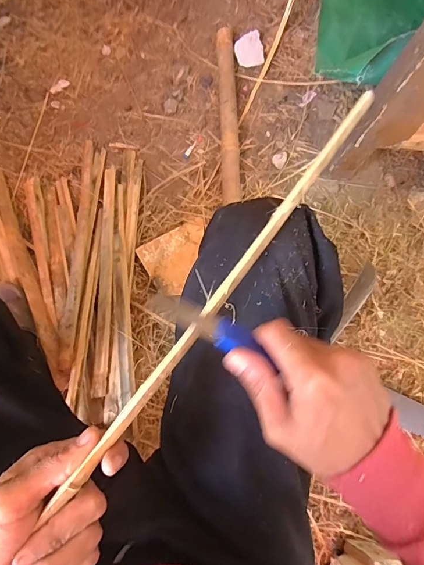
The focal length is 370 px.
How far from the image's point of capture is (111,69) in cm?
89.7

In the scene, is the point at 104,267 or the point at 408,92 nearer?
the point at 408,92

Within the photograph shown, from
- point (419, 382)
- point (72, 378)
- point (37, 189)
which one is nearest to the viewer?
point (72, 378)

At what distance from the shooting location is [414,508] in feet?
0.758

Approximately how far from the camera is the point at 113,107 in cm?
88.0

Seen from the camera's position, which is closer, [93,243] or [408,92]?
[408,92]

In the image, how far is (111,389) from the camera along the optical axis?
2.151 ft

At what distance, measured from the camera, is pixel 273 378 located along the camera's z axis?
0.820ft

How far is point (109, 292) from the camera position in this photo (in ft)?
2.333

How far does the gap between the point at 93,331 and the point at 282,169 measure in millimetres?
529

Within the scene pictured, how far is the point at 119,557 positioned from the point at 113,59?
0.987m

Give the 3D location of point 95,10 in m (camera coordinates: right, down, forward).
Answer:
(-0.293, -0.682, 0.925)

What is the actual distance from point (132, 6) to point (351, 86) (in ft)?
1.897

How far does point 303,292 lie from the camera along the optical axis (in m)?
0.340

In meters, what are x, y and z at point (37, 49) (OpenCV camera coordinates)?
(-0.427, -0.570, 0.898)

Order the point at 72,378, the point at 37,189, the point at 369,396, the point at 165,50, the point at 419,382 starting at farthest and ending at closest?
the point at 165,50 → the point at 37,189 → the point at 419,382 → the point at 72,378 → the point at 369,396

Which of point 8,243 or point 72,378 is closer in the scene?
point 72,378

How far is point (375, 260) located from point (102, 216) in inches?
22.25

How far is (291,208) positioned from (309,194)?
53.0 centimetres

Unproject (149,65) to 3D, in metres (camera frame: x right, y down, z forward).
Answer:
(-0.152, -0.524, 0.894)

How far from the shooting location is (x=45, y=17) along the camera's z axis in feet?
2.993

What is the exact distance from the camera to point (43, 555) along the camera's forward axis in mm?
219

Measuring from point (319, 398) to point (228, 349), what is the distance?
6.6cm
